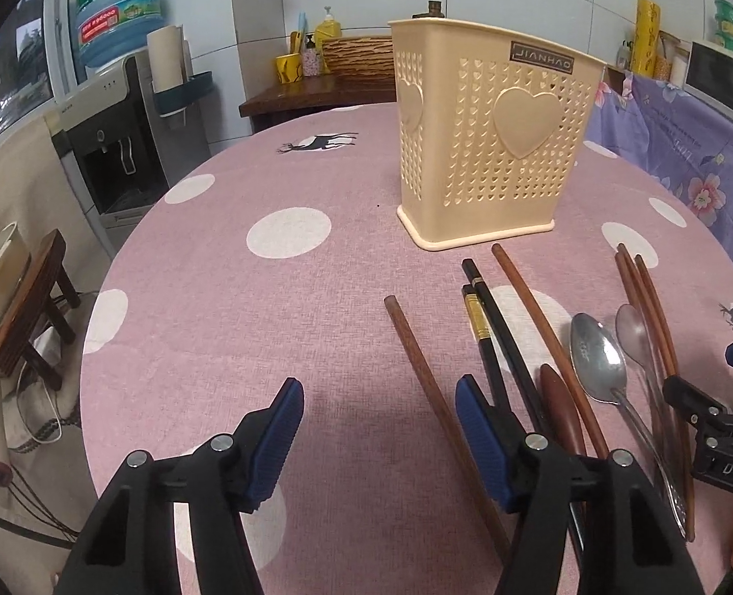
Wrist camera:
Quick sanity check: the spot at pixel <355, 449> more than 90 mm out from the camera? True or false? true
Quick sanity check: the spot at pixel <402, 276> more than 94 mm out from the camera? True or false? true
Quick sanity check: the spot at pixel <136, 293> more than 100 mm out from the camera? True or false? true
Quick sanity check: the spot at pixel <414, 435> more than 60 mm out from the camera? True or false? true
